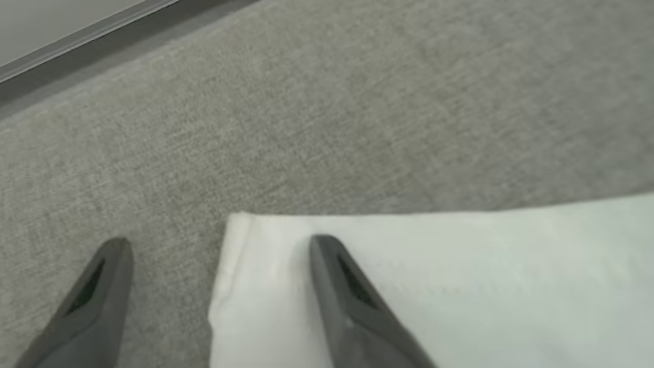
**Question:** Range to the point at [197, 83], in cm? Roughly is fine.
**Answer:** Depth: 11 cm.

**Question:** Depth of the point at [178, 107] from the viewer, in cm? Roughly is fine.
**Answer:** About 11 cm from the camera.

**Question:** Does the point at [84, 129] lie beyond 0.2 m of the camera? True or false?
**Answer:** false

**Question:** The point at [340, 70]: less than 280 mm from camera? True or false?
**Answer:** true

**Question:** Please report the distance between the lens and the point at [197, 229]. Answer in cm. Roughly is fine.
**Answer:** It's 10 cm away.

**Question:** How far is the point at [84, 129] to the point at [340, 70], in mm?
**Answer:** About 67 mm.

